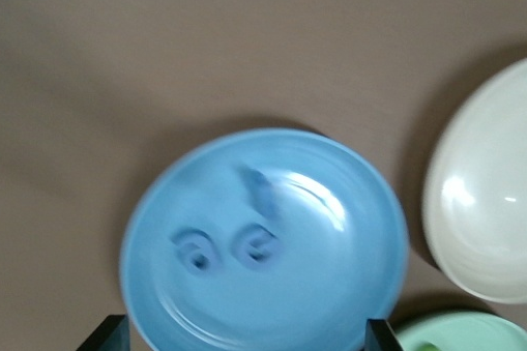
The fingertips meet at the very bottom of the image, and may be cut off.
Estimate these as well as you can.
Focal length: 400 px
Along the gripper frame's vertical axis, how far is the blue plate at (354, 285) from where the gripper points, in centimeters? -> down: 2.9 centimeters
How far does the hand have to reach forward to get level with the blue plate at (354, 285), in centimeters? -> 14.7 centimeters
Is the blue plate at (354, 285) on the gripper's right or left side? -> right
